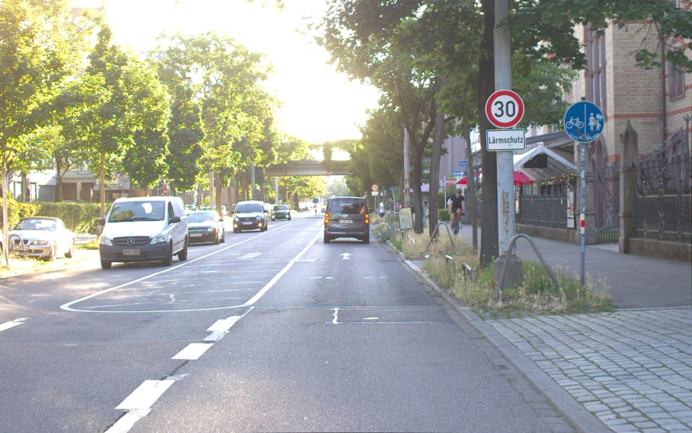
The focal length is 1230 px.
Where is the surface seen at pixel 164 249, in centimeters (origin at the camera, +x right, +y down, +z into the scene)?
(-478, 98, 3304)

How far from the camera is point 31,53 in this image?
113 feet

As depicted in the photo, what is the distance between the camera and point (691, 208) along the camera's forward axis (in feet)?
81.0

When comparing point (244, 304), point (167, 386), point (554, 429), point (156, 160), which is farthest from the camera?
point (156, 160)

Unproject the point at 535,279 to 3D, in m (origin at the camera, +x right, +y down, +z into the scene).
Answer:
(3.28, 1.14, 21.09)

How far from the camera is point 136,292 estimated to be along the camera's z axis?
21.8m

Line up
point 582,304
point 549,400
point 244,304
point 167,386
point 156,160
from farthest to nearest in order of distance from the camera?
point 156,160, point 244,304, point 582,304, point 167,386, point 549,400

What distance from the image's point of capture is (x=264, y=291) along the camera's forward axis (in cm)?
2156

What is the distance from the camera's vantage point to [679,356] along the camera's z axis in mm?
11059

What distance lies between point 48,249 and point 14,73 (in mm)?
6007

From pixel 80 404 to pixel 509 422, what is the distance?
10.7 feet

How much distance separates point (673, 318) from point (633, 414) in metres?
6.23

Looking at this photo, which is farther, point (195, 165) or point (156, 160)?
point (195, 165)

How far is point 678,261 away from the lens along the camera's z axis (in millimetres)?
24095

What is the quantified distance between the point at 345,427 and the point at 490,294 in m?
9.88

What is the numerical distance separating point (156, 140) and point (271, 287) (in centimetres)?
3627

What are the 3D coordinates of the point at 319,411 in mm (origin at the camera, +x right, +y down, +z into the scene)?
(-179, 1446, 9028)

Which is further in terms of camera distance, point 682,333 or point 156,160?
point 156,160

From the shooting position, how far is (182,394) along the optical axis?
32.9 ft

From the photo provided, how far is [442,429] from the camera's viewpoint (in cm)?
826

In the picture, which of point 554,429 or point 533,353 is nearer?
point 554,429

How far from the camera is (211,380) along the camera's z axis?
34.7 ft

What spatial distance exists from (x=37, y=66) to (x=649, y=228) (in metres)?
16.4
